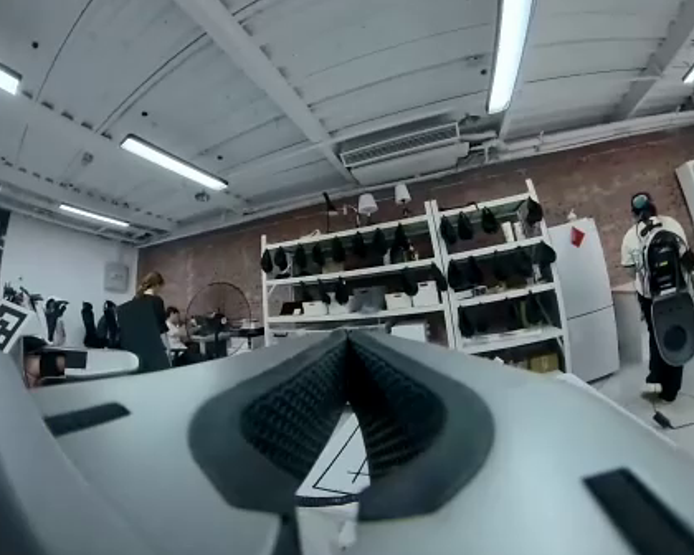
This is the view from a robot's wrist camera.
Give me the difference in range between pixel [323, 164] and pixel [339, 56], the first being farther.
~1.72 meters.

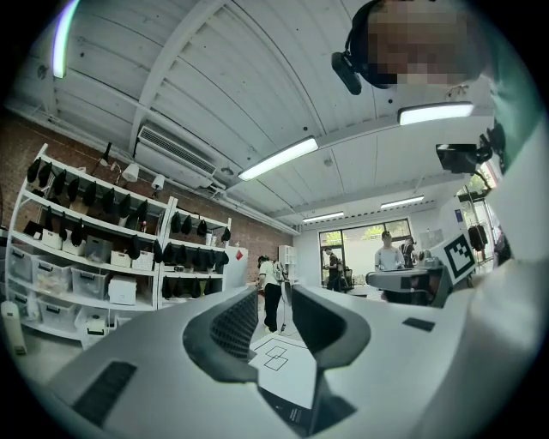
Give me the difference in range between pixel [287, 173] and pixel [197, 214], the first being farther.
~0.65 meters.

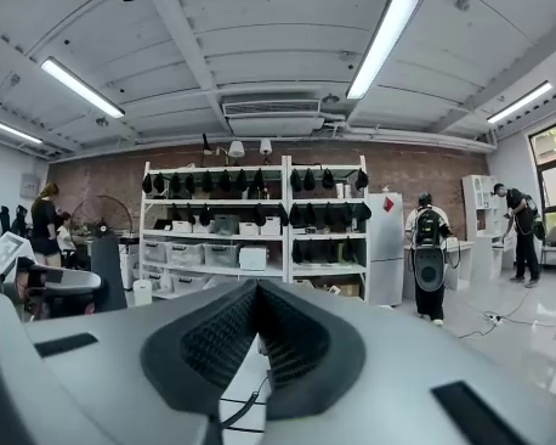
Give me the difference in range between pixel [147, 142] and pixel [233, 94], the first being farther.
~0.80 meters.

